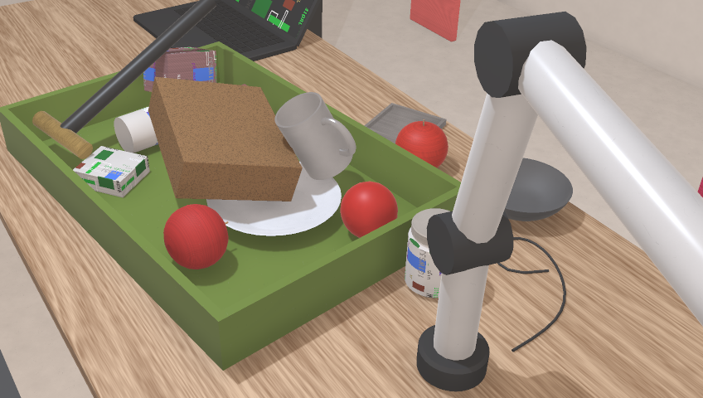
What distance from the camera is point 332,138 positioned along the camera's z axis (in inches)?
43.73

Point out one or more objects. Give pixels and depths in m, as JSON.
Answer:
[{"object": "box", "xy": [113, 171], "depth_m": 1.149}]

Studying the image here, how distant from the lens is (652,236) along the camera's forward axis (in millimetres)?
466

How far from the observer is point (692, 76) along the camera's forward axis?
3.458 metres

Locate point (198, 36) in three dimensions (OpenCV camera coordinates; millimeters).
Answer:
(-306, -325, 1591)

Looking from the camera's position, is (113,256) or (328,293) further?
(113,256)

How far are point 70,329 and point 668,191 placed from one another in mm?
709

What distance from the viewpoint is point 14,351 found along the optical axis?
2079mm

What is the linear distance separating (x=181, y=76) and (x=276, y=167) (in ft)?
1.033

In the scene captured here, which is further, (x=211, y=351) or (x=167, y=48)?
(x=167, y=48)

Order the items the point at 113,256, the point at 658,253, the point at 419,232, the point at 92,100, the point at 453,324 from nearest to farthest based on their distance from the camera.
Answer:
the point at 658,253, the point at 453,324, the point at 419,232, the point at 113,256, the point at 92,100

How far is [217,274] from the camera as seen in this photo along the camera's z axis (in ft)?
3.321

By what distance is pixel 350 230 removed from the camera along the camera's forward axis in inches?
41.70

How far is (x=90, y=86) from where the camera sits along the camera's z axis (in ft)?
4.197

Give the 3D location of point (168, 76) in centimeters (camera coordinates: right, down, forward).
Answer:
(-29.2, -19.5, 126.9)

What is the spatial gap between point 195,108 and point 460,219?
519 millimetres

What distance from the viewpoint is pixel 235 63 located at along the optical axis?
1.385 meters

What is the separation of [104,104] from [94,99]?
0.052ft
